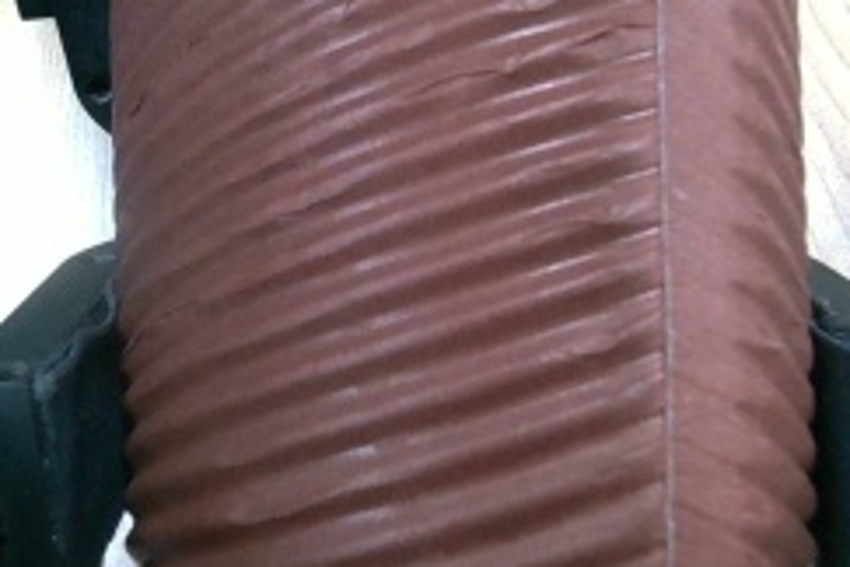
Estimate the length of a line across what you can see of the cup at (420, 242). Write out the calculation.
Actual size ~ 6.2 cm
Edge pixels: (124, 249), (803, 233)
Size in the image = sqrt((803 - 124)**2 + (249 - 233)**2) = 679 px
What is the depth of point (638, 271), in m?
0.06
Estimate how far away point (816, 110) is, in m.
0.18
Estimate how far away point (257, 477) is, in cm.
6.0
